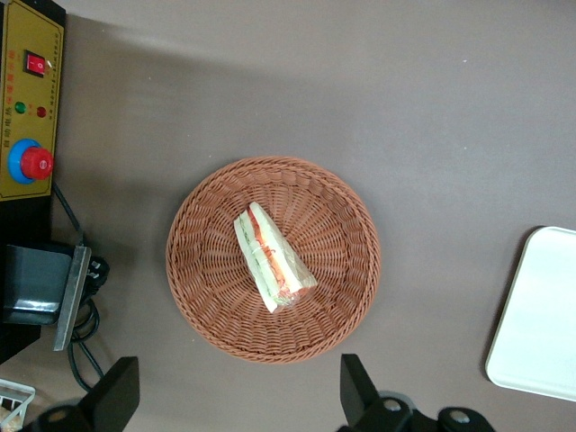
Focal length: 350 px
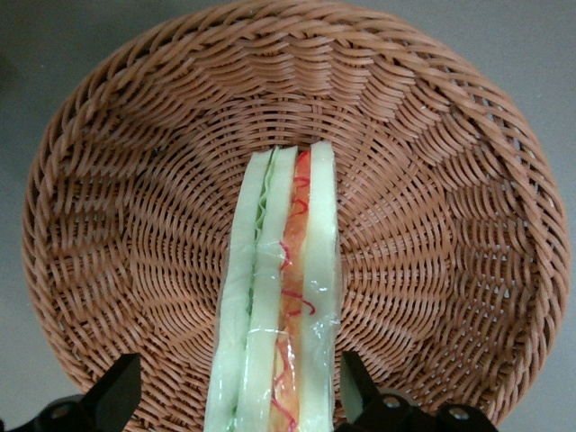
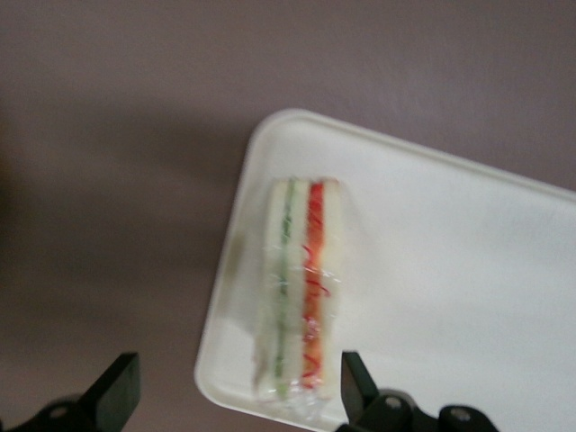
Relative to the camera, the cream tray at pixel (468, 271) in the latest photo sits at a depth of twenty-eight centimetres.
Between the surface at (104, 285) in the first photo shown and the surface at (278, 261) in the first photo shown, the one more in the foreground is the surface at (278, 261) in the first photo shown.
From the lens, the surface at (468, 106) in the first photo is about fifty centimetres away.
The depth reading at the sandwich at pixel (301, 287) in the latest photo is twenty-two centimetres.
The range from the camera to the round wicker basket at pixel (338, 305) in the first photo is fifty-two centimetres.
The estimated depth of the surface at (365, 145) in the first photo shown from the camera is fifty-one centimetres.
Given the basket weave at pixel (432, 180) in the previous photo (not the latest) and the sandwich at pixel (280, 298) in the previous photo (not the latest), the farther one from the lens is the basket weave.
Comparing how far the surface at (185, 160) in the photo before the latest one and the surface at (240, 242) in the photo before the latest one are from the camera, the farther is the surface at (185, 160) in the photo before the latest one.
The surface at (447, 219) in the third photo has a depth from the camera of twenty-seven centimetres.
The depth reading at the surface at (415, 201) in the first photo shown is fifty-two centimetres.
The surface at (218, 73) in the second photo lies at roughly eighteen centimetres from the camera.
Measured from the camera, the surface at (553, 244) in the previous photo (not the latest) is sixteen centimetres away.
